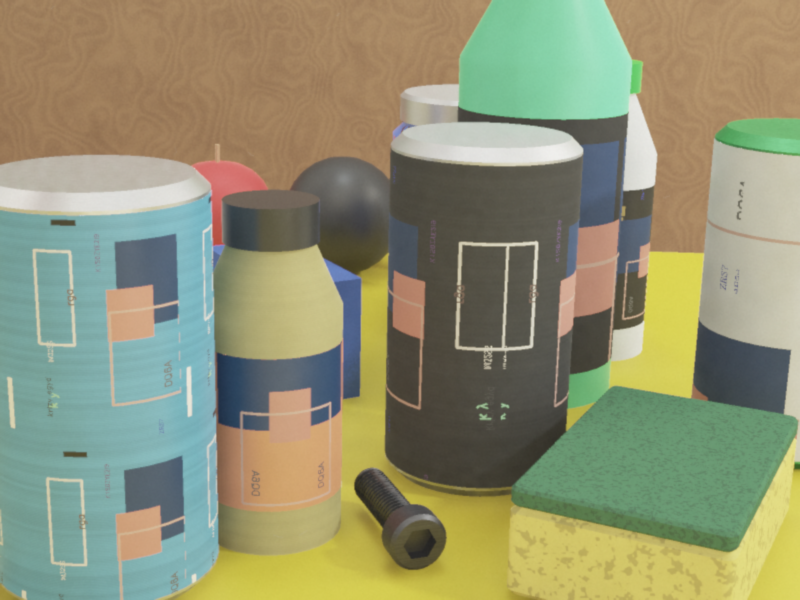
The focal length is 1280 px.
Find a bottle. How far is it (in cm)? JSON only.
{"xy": [276, 377], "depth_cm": 38.3}
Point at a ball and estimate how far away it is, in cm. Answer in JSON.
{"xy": [349, 210], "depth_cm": 69.1}
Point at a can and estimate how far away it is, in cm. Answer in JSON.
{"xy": [479, 301], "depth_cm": 42.1}
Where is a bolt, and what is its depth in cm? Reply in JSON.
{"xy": [401, 521], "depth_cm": 38.7}
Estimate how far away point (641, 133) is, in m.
0.571
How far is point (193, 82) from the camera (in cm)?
103.5
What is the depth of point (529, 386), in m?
0.433
